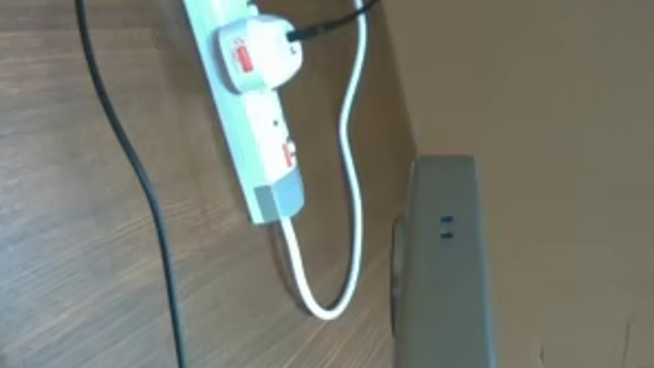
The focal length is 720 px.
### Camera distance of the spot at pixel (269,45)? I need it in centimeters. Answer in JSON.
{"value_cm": 51.2}

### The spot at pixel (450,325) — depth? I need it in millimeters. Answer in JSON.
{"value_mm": 91}

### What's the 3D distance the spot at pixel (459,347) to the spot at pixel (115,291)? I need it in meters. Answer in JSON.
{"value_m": 0.360}

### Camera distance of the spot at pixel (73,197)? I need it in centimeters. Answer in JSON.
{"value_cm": 40.4}

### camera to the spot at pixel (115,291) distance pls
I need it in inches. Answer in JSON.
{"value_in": 16.5}

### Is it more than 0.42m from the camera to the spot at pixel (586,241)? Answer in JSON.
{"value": true}

